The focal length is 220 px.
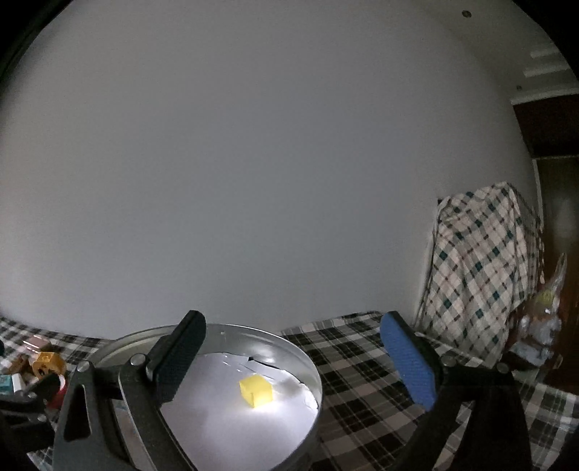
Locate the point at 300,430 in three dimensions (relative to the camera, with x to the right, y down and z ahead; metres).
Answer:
(0.009, 0.175, 0.163)

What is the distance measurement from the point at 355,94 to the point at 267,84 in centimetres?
21.6

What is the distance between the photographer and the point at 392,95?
0.463m

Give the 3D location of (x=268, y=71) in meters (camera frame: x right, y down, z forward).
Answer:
(-0.048, -0.367, 0.351)

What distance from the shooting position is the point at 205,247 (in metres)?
0.365

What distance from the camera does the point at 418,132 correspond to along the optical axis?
1.672 ft

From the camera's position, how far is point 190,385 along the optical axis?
9.09 inches

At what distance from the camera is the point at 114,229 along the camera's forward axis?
30.4 cm

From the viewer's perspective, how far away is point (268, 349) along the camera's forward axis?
0.291 metres

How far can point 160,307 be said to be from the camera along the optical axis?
344 millimetres

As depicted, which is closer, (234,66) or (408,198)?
(234,66)

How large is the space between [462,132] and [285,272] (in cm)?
88.9

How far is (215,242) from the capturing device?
1.216ft

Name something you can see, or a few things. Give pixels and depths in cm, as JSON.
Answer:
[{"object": "yellow cube", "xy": [255, 390], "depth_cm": 20.7}, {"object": "tin", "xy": [304, 359], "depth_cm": 23.0}]

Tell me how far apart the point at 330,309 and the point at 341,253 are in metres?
0.122

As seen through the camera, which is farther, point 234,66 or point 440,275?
point 440,275

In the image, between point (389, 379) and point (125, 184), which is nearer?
point (389, 379)

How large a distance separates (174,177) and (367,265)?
1.415ft
